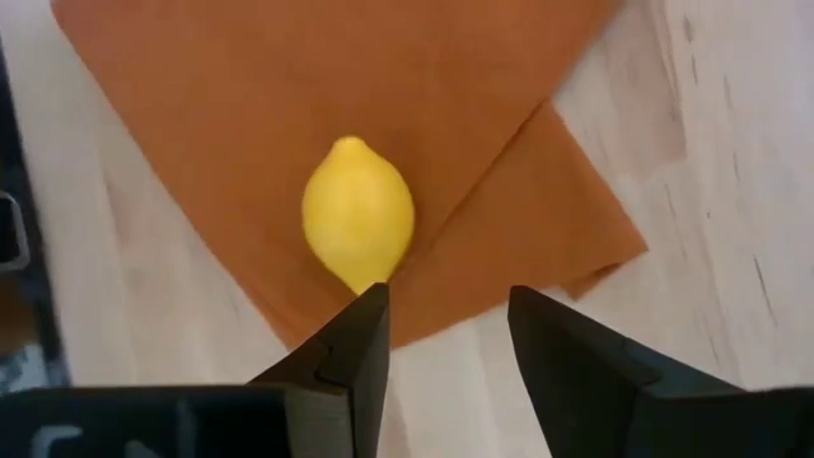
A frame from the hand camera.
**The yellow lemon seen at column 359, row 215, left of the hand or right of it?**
It's left for the yellow lemon seen at column 359, row 215.

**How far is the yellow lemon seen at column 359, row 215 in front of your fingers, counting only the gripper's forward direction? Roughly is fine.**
That'd be 5cm.

